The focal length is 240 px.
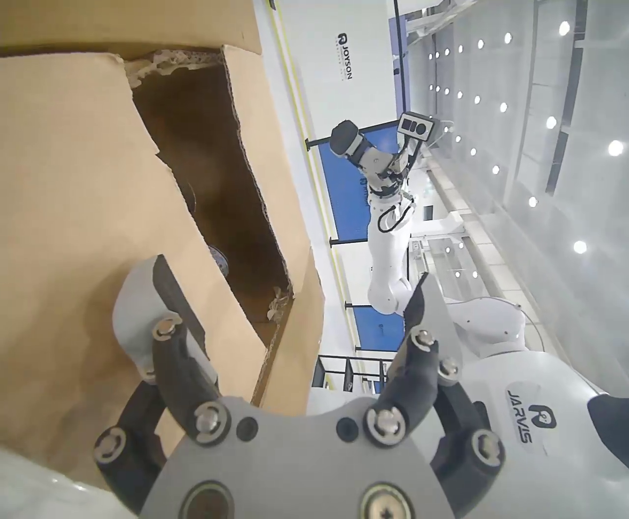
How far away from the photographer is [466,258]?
17.930ft

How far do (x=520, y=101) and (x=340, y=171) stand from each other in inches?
159.67

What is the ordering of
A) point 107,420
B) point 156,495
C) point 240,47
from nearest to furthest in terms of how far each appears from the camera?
point 156,495 → point 107,420 → point 240,47

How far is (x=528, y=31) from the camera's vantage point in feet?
11.251

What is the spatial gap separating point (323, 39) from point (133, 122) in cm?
301.8

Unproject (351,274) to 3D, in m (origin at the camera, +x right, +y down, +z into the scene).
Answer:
(0.849, 0.179, 3.935)

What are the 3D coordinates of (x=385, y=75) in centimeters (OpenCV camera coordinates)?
(84.6, -187.9, 225.1)

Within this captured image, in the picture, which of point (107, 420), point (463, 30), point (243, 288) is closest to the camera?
point (107, 420)

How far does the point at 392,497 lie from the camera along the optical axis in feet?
0.150

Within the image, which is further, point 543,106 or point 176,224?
point 543,106

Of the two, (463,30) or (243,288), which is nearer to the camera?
(243,288)

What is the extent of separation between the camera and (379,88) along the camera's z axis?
2.334 metres

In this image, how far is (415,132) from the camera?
1.356ft

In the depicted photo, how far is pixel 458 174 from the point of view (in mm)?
5742

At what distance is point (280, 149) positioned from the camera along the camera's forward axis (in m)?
0.254

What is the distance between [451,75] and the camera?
5.065 m

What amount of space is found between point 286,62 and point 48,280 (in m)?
3.186

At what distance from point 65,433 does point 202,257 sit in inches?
3.64

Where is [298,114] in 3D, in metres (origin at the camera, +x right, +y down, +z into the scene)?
(-0.027, -1.752, 2.717)

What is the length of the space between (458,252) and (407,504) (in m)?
6.738

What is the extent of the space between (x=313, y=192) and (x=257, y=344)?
3074 mm

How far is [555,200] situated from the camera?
3678mm

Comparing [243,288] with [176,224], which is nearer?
[176,224]
